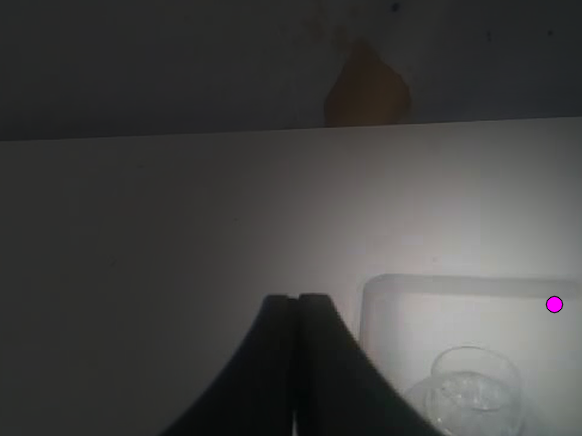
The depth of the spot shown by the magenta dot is 40.7 cm.
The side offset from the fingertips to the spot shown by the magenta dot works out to 18.1 cm to the right.
